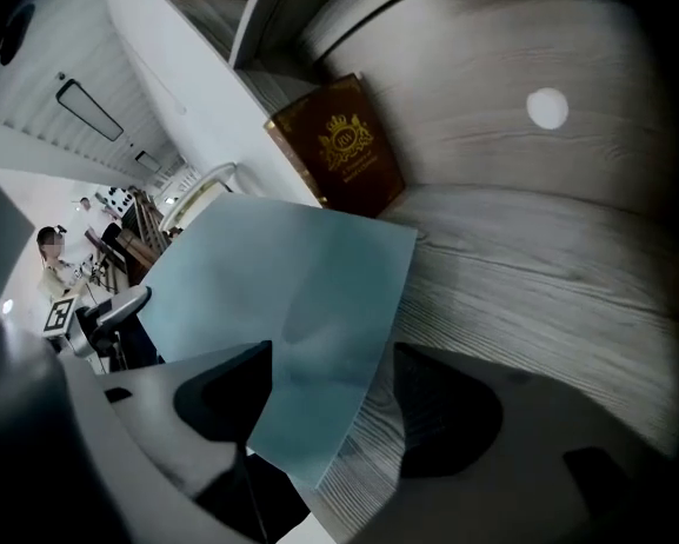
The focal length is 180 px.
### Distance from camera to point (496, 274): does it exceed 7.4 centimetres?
yes

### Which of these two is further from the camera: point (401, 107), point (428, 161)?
point (428, 161)

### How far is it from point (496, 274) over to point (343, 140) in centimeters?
25 centimetres

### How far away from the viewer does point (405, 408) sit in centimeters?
7 centimetres

